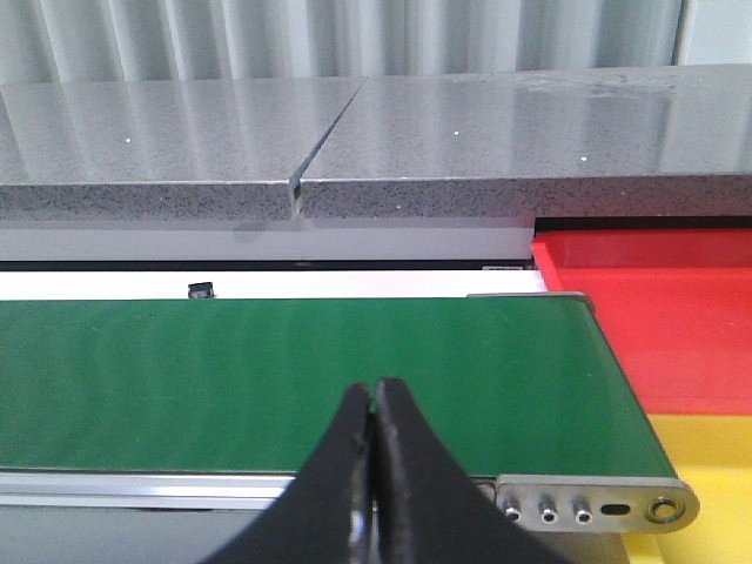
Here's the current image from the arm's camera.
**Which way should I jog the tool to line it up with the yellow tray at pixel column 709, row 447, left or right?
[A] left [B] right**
B

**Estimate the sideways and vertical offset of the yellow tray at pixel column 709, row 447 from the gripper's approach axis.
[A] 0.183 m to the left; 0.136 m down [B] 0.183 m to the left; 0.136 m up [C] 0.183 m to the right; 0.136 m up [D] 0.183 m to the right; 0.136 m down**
D

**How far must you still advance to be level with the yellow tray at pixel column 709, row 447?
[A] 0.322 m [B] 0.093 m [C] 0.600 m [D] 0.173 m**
D

